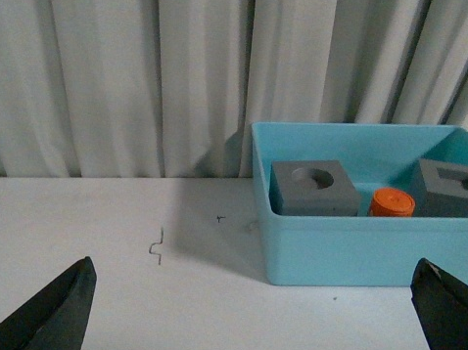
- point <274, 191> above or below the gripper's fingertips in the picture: above
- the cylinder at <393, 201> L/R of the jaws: right
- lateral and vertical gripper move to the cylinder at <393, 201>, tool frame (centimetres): 20.7 to the right and 18.2 down
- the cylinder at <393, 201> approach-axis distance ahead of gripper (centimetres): 30.7
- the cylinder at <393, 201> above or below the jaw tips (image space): above
